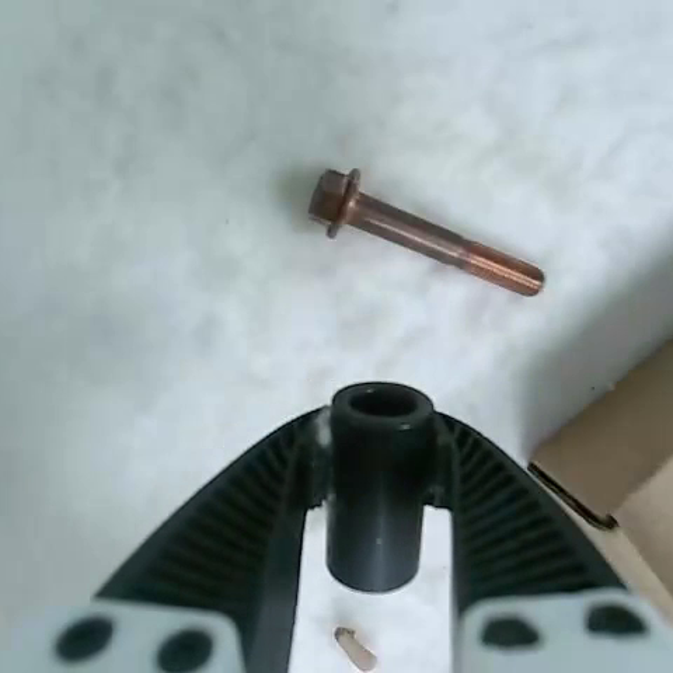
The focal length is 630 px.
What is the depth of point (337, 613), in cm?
20.3
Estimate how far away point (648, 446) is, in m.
0.18
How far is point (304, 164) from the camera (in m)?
0.18
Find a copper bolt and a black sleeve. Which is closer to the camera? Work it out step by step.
Copper bolt: pixel (425, 244), depth ≈ 18.2 cm
Black sleeve: pixel (382, 492), depth ≈ 12.3 cm
Comparison: 12.3 < 18.2
Closer to the camera: black sleeve
